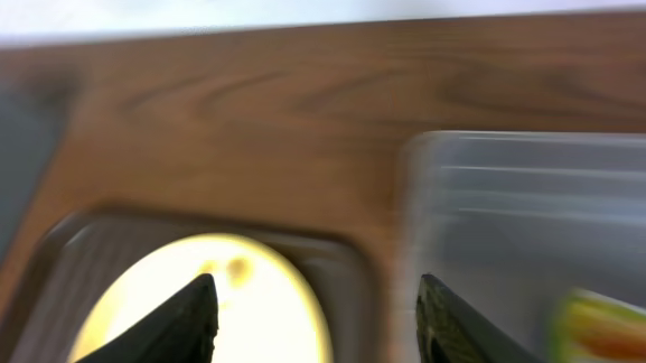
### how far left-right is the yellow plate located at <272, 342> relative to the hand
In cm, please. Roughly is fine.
left by 3 centimeters

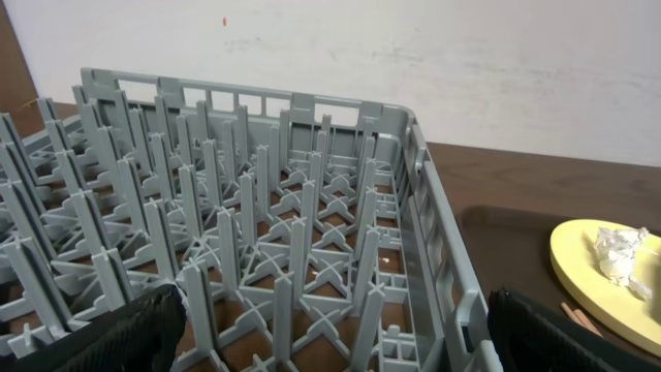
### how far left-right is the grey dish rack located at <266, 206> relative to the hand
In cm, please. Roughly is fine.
left by 7 centimeters

